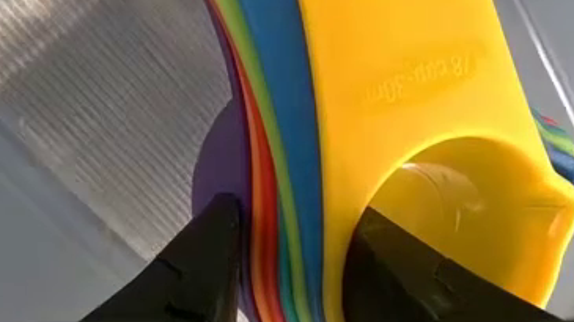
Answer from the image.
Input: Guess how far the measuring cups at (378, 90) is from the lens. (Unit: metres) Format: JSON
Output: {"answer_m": 0.090}
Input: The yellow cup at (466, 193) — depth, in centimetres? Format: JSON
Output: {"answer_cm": 11.7}
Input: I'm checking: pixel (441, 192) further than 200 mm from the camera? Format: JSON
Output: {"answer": false}
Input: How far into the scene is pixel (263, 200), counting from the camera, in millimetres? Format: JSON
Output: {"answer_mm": 96}
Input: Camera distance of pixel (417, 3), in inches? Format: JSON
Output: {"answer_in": 3.5}
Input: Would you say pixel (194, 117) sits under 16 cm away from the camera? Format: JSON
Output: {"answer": false}
